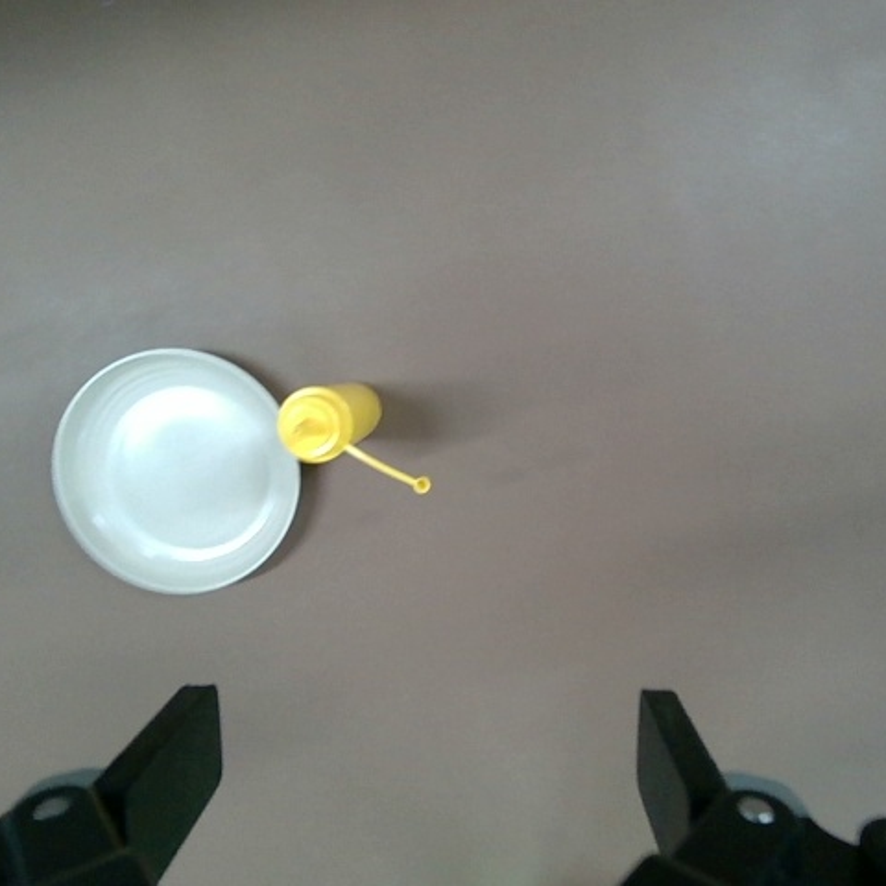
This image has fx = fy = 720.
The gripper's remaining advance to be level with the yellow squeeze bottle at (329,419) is 11.5 inches.
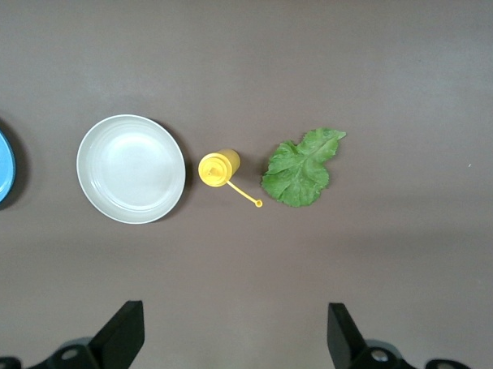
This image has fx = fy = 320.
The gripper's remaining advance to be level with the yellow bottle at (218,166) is 11.1 inches.
